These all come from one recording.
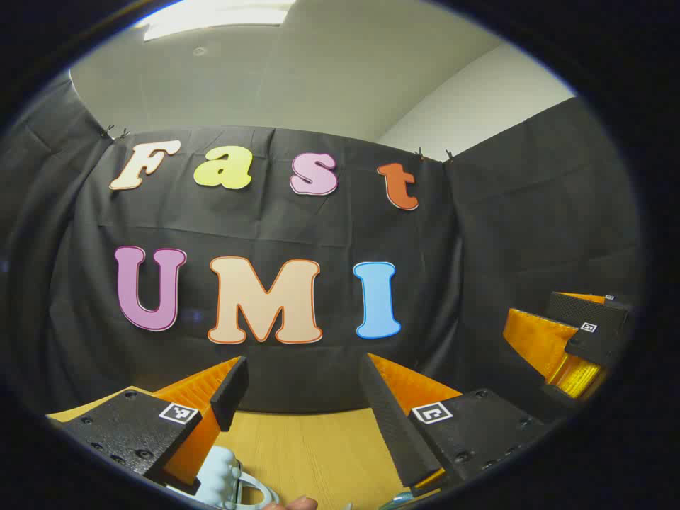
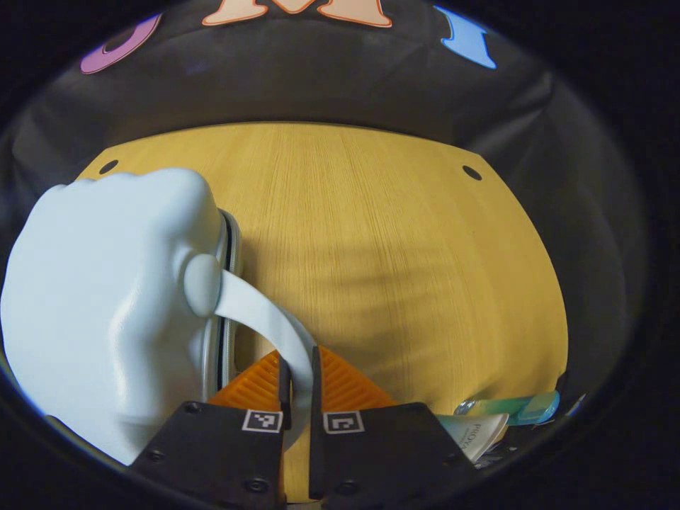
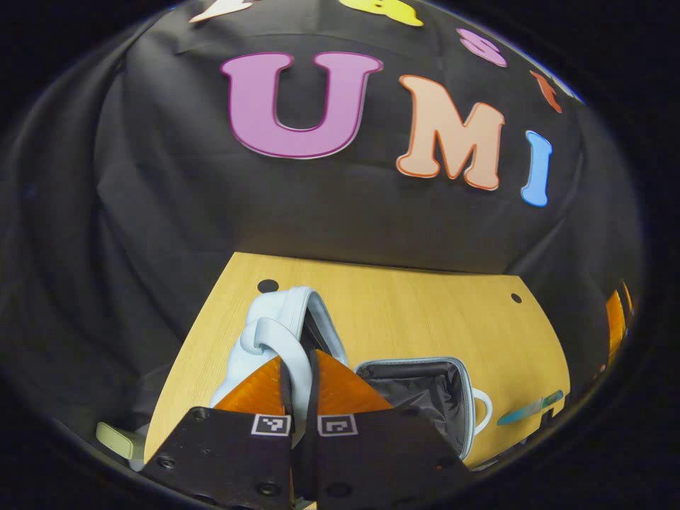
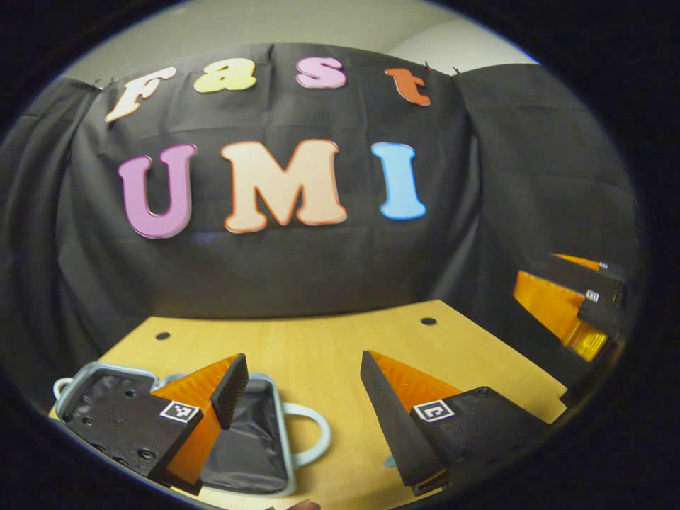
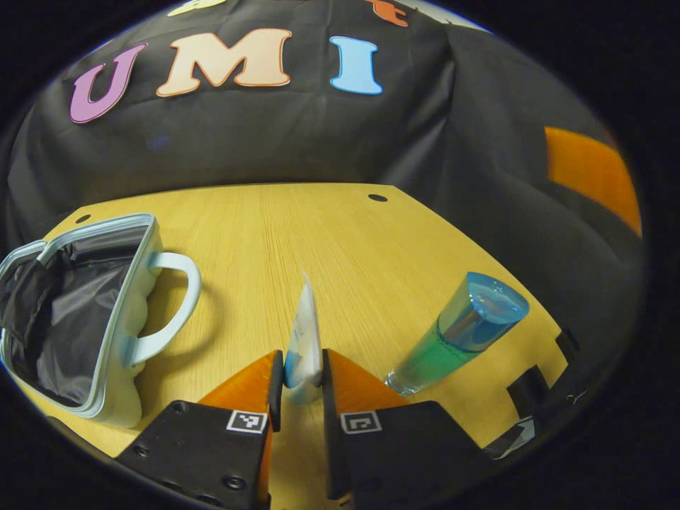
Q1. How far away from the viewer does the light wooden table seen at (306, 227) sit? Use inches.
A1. about 14.9 inches

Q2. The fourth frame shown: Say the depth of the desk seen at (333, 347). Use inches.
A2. about 20.1 inches

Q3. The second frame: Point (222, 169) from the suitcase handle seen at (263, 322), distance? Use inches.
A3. about 12.3 inches

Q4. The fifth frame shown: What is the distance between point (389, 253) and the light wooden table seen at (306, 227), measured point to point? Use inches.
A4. about 5.8 inches

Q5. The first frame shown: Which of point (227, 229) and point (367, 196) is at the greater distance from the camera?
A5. point (367, 196)

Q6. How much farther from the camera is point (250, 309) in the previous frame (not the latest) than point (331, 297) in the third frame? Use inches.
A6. 4.3 inches

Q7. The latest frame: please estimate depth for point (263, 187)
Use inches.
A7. about 21.3 inches

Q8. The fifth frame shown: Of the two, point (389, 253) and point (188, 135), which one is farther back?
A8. point (188, 135)

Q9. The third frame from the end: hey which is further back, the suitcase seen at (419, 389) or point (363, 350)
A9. point (363, 350)

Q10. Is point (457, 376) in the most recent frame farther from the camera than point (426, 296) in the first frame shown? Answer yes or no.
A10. no

